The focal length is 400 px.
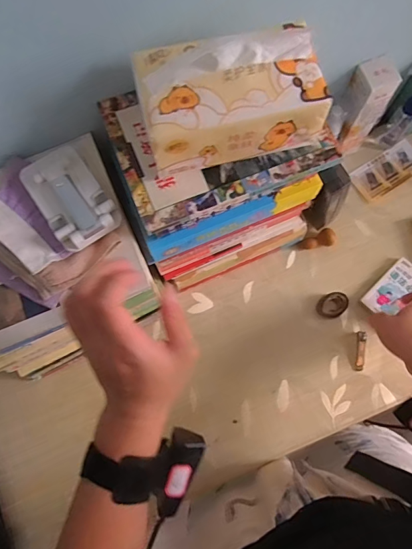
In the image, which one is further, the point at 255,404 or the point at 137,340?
the point at 255,404

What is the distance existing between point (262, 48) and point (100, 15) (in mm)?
1212

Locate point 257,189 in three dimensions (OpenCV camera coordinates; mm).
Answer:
(50, -83, 387)

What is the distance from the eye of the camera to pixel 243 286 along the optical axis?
0.631 meters

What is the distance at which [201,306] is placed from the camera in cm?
62.7

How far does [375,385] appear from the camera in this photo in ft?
1.968

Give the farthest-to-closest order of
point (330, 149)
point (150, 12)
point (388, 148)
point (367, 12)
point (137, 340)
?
point (150, 12) → point (367, 12) → point (388, 148) → point (330, 149) → point (137, 340)

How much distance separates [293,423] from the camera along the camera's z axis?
0.588 m

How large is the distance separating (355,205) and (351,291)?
5.82 inches

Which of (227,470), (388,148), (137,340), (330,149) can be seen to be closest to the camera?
(137,340)

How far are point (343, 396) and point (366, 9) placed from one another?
3.562 feet

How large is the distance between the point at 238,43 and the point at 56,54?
1188 millimetres

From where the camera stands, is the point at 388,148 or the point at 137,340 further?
the point at 388,148

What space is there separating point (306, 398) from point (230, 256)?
0.791ft

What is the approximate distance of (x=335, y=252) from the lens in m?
0.649

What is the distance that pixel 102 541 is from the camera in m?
0.300

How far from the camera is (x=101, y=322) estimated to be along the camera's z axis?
0.962ft

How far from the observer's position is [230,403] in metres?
0.598

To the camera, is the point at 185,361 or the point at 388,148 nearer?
the point at 185,361

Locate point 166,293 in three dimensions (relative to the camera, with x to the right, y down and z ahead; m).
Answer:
(-0.034, 0.016, 0.340)

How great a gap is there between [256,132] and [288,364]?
14.86 inches

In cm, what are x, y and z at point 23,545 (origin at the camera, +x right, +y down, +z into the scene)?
(-25.0, 37.1, 54.6)

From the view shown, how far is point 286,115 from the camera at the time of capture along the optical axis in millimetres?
335
